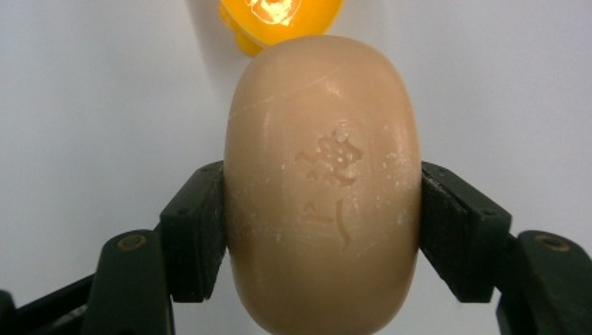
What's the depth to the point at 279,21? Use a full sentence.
The distance between the lens and the point at 279,21 is 142 mm.
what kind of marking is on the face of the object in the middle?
it has a worn, shallow imprint pressed into its smooth surface.
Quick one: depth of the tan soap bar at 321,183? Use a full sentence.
The range from the camera to the tan soap bar at 321,183 is 69 mm.
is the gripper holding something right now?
yes, it is
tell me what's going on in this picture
a dark gripper has a rounded tan object, which looks like a bar of soap, between its two fingers. a shiny yellow-orange thing is partly visible behind it at the top. the background is a plain pale surface.
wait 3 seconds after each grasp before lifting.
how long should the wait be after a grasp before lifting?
the wait should be 3 seconds.
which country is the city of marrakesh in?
morocco
